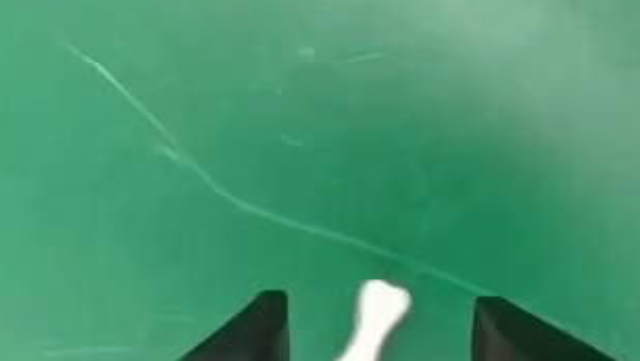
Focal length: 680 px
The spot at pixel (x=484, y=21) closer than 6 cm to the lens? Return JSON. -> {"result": false}
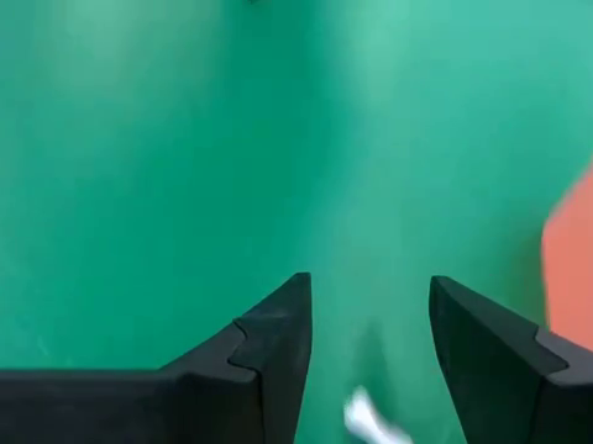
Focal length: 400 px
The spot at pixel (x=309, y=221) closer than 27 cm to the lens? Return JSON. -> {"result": true}
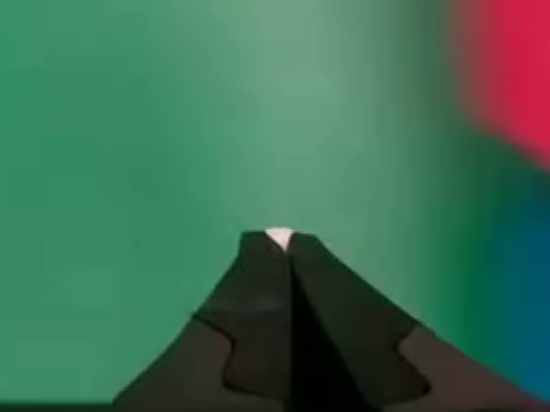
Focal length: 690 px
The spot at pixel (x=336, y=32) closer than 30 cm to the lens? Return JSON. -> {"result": true}
